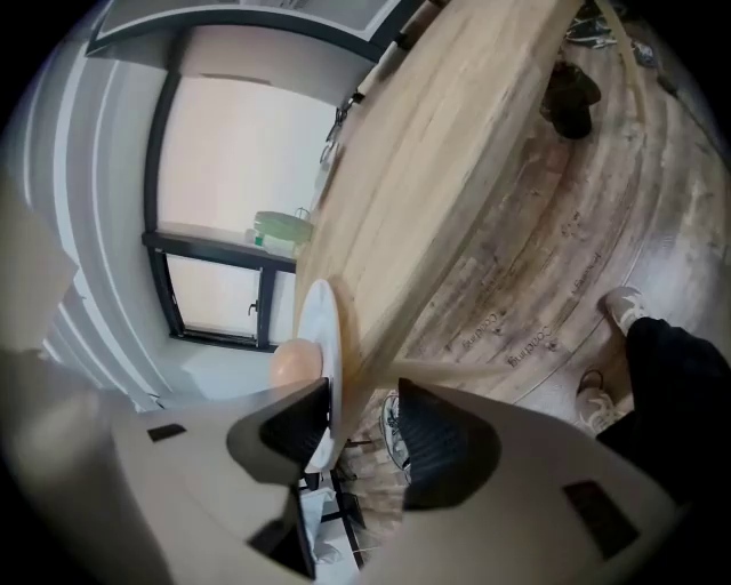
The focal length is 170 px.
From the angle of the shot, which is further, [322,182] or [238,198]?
[238,198]

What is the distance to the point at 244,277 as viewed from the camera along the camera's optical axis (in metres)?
1.041

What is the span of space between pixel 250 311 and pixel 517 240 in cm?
173.7

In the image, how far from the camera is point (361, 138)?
16.6cm

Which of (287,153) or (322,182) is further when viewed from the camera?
(287,153)

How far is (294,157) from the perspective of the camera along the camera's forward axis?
2.361 ft

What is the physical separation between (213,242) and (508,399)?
1.675m

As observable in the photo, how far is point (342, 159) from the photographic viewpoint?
0.777ft

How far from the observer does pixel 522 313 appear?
52.8 cm

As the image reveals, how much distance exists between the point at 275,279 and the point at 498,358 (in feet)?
4.299

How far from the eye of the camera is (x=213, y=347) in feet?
3.953

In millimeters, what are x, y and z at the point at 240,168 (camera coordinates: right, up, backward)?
(-657, 672, -667)

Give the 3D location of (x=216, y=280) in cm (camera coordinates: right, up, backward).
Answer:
(-102.8, 10.5, -97.4)

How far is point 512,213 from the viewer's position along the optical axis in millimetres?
605

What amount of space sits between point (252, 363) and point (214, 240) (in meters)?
1.069

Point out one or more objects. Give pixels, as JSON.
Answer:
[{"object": "plate", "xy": [319, 335]}]

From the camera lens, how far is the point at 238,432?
3.7 cm

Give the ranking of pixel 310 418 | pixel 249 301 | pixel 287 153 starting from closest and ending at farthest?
pixel 310 418 → pixel 287 153 → pixel 249 301
